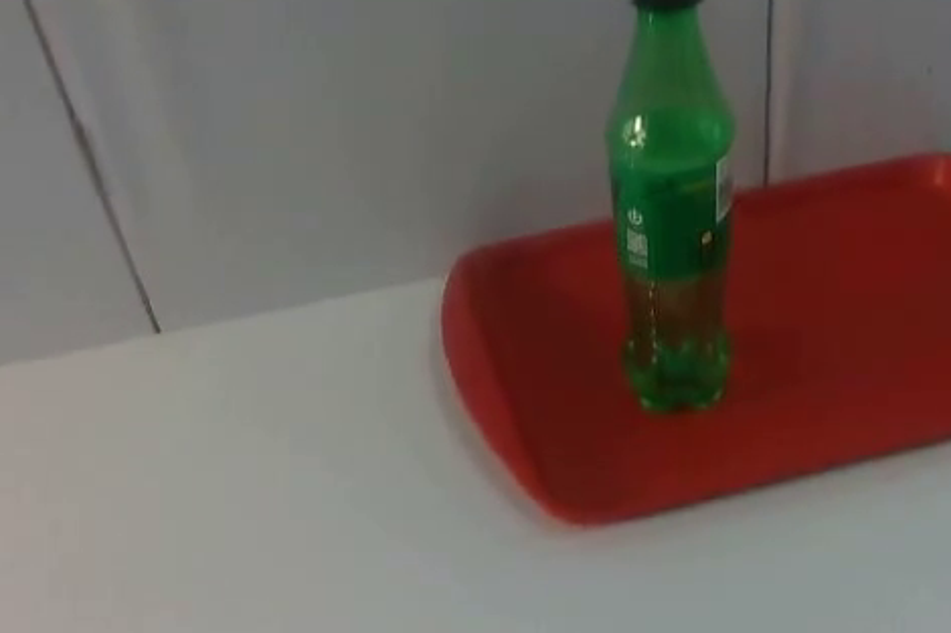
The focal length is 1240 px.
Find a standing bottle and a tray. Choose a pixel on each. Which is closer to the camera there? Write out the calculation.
Standing bottle: at (672, 209), depth ≈ 58.4 cm
Tray: at (917, 310), depth ≈ 73.6 cm
Depths: 58.4 < 73.6
Closer: standing bottle
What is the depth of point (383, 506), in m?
0.64
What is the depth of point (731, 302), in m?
0.75
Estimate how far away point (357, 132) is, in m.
0.70
